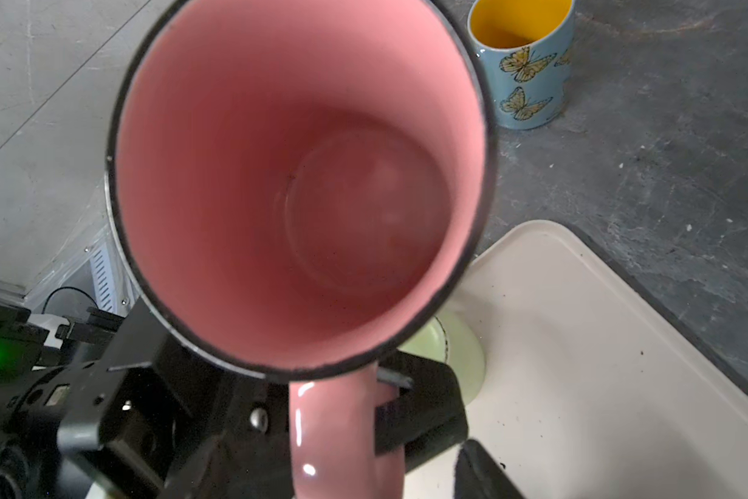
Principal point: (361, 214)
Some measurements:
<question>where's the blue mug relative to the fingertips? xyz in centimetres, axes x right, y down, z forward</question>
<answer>(17.4, -23.6, 29.4)</answer>
